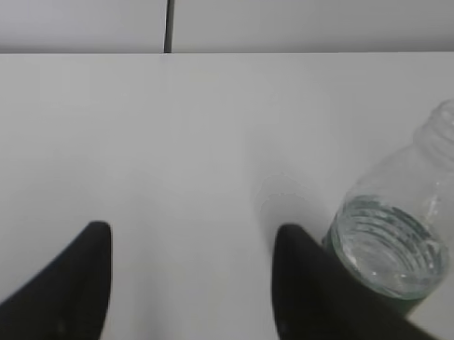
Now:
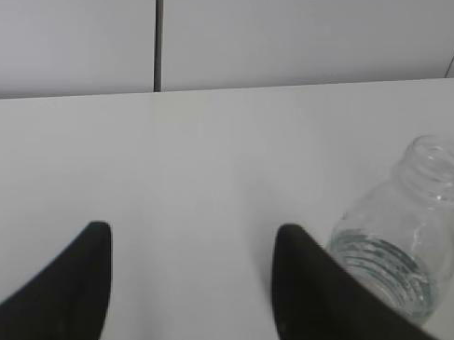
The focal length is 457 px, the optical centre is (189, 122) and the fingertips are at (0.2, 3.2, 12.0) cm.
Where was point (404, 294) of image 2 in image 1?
[413, 262]
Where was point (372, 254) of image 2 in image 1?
[383, 221]
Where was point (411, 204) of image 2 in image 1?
[432, 169]
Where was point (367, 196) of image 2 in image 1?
[385, 161]
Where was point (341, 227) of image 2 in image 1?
[355, 192]
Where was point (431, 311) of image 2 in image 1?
[440, 279]
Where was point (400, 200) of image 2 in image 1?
[419, 167]
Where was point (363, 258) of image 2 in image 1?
[373, 224]
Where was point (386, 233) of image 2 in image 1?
[400, 201]
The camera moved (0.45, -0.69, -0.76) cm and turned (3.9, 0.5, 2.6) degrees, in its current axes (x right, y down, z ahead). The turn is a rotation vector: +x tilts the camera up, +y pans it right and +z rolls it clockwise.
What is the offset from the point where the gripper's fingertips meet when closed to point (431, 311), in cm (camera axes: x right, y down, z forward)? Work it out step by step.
Same point in image 1: (440, 279)
Lens distortion: small
With the camera's turn undone = (440, 279) rotated by (-3.9, -0.5, -2.6) degrees = (449, 302)
Disparity in x = 449 - 431 = 18 px
Pixels from centre = 449 - 189 = 260 px
Depth = (focal length * move right - pixels from centre * move ahead) / disparity = (457 * 0.45 - 260 * (-0.76)) / 18 = (205.65 - (-197.6)) / 18 = 403.25 / 18 = 22.4 cm
Right of the camera ~ 11.7 cm
Down from the camera ~ 9.2 cm
Offset = (right, down, depth) - fingertips = (11.7, 9.2, 22.4) - (0.2, 3.2, 12.0) = (11.5, 6.0, 10.4) cm
Between the fingers? no
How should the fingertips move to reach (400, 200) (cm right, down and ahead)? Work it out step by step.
Same point in image 1: (419, 167)
Lens distortion: small
With the camera's turn undone = (419, 167) rotated by (-3.9, -0.5, -2.6) degrees = (418, 188)
Disparity in x = 418 - 400 = 18 px
Pixels from centre = 418 - 189 = 229 px
Depth = (focal length * move right - pixels from centre * move ahead) / disparity = (457 * 0.45 - 229 * (-0.76)) / 18 = (205.65 - (-174.04)) / 18 = 379.69 / 18 = 21.1 cm
Right of the camera = (x - centre x) * depth / focal length = (400 - 189) * 21.1 / 457 = 9.7 cm
Down from the camera = (y - centre y) * depth / focal length = (200 - 122) * 21.1 / 457 = 3.6 cm
Offset = (right, down, depth) - fingertips = (9.7, 3.6, 21.1) - (0.2, 3.2, 12.0) = (9.5, 0.4, 9.1) cm
Between the fingers? no
